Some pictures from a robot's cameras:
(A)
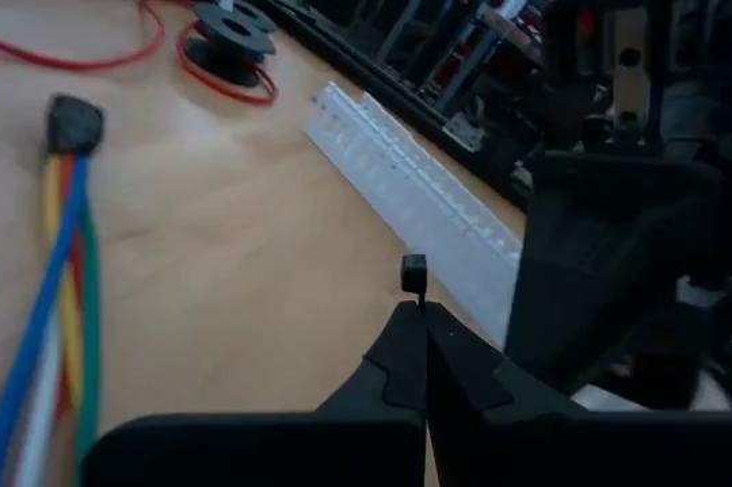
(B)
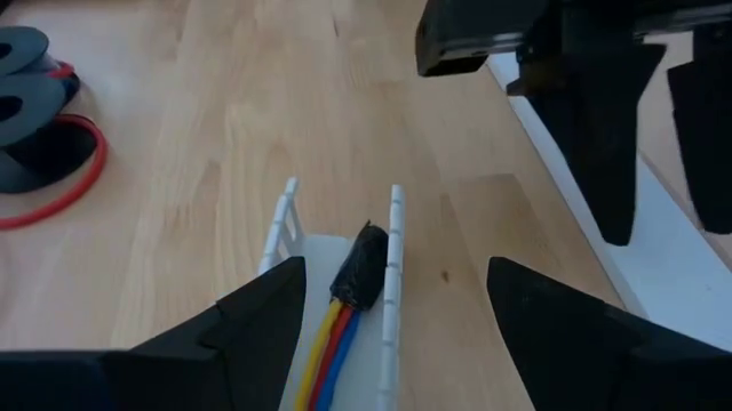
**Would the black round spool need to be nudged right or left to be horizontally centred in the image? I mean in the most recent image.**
right

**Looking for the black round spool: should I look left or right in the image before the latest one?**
left

